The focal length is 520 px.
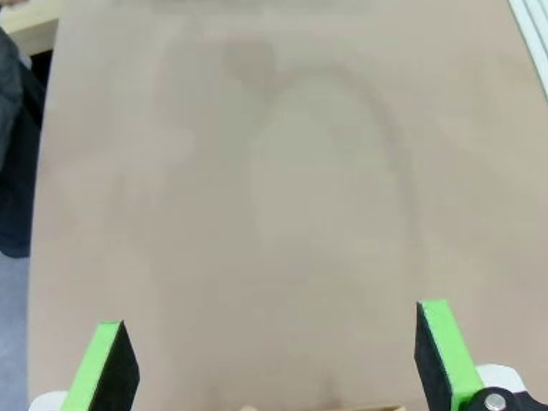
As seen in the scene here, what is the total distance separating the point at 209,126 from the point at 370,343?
28.7 centimetres

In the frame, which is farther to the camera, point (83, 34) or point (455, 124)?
point (83, 34)

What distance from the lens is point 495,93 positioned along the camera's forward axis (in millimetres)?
545

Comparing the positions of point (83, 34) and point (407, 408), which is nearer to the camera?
point (407, 408)

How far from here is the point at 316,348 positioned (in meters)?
0.475

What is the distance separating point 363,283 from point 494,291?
13.2 cm

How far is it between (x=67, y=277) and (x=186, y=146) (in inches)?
7.60

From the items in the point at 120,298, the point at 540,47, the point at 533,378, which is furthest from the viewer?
the point at 540,47

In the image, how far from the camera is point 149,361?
485mm

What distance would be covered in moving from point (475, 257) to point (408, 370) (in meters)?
0.130

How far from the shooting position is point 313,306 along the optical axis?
48.9 centimetres

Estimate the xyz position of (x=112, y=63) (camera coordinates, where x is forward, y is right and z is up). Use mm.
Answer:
(609, -203, 176)

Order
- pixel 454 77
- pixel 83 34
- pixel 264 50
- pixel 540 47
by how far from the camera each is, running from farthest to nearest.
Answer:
1. pixel 540 47
2. pixel 83 34
3. pixel 264 50
4. pixel 454 77

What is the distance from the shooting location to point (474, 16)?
0.582m

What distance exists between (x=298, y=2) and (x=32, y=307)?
479 mm

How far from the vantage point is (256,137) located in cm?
55.4

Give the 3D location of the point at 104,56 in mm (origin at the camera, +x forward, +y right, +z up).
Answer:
(615, -215, 188)

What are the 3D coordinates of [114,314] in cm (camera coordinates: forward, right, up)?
(50.4, -16.1, -11.2)

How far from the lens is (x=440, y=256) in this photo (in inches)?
19.38

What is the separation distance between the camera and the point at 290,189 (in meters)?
0.531

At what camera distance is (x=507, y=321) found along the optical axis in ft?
1.520

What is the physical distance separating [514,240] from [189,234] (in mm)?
333
